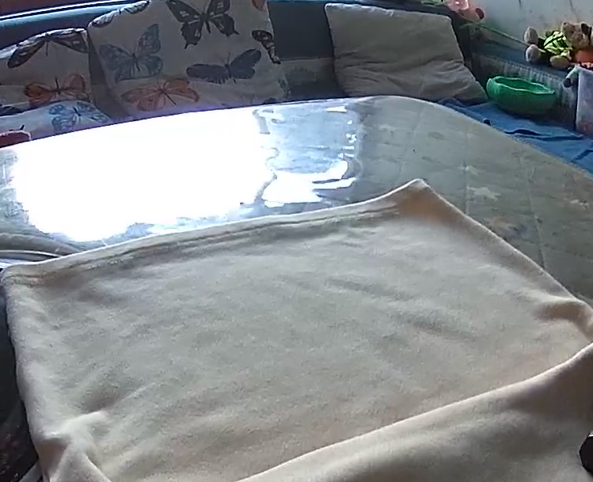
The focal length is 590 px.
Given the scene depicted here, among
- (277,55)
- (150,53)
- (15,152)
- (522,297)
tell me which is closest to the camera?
(522,297)

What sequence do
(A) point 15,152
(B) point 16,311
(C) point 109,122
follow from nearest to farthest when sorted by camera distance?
(B) point 16,311
(A) point 15,152
(C) point 109,122

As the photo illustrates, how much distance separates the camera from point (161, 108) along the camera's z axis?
1.774 metres

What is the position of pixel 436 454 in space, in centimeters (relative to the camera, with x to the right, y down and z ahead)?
(4.7, 6.7, 17.9)

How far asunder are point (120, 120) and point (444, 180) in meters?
1.416

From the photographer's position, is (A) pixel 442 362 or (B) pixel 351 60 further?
(B) pixel 351 60

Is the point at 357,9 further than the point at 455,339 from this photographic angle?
Yes

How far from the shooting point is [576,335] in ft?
0.913

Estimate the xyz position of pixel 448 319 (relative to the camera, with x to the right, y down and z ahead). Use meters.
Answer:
(0.076, 0.037, 0.284)

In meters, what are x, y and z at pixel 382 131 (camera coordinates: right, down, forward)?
(0.089, -0.114, 0.597)

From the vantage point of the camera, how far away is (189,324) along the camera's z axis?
0.268 metres

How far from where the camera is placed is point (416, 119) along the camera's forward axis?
25.64 inches

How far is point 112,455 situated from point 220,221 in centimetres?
21.2

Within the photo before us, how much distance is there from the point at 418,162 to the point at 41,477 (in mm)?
416

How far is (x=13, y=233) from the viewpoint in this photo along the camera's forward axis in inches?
14.33

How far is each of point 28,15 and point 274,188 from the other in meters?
1.722

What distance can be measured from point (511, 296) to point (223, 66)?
173.0 centimetres

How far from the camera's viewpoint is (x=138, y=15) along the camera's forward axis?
1.747 meters

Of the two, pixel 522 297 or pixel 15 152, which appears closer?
pixel 522 297

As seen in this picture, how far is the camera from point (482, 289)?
31.4 cm

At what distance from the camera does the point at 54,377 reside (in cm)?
23.1

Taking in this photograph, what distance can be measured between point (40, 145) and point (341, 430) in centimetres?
45.0

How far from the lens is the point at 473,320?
0.285 m
